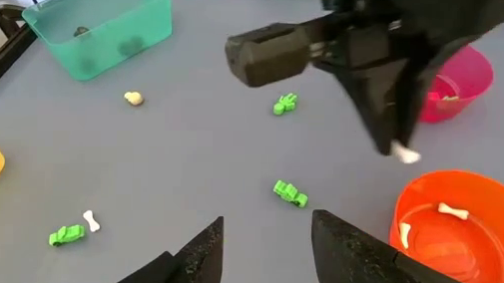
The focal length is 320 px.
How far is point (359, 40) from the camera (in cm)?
16.4
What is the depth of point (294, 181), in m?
0.343
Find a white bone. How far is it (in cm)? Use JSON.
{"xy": [444, 209], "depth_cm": 30.4}
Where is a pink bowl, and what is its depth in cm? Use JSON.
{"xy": [464, 78], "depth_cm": 38.5}
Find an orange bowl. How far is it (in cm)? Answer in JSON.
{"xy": [486, 249], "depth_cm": 28.5}
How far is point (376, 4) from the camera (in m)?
0.157
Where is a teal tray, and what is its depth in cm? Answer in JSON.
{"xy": [94, 6], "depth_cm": 51.5}
